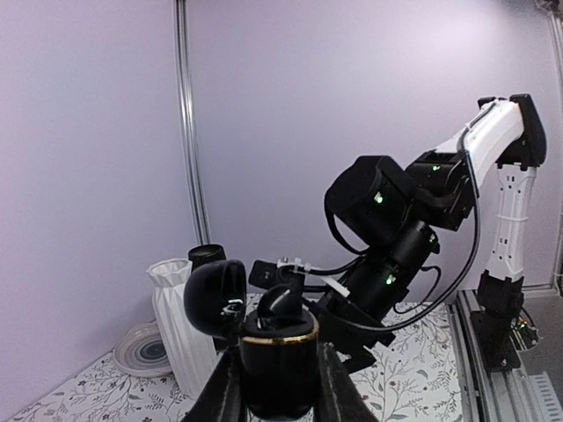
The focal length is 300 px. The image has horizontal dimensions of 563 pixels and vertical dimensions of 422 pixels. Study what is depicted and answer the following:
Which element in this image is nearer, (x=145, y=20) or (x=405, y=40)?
(x=405, y=40)

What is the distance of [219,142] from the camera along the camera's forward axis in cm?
83.4

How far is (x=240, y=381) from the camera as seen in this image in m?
0.074

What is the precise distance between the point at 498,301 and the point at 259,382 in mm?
524

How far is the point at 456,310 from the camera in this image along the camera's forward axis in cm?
60.5

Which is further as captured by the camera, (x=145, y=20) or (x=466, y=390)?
(x=145, y=20)

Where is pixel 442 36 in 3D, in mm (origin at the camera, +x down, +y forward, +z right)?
(-397, 550, 379)

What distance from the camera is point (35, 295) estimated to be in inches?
16.61

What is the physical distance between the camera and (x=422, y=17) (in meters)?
0.554

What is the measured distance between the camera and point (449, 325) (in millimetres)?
542

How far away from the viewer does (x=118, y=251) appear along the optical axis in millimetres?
626

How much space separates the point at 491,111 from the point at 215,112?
27.39 inches

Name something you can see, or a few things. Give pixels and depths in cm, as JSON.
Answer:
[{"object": "black charging case", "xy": [280, 347], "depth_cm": 6.6}]

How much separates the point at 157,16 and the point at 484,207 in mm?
1026

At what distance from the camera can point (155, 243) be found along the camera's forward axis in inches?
29.13

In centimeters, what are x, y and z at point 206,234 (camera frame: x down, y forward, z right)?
(8.4, 91.0, -22.6)

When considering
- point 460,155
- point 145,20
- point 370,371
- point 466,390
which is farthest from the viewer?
point 145,20

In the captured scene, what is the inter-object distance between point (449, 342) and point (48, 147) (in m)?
0.875
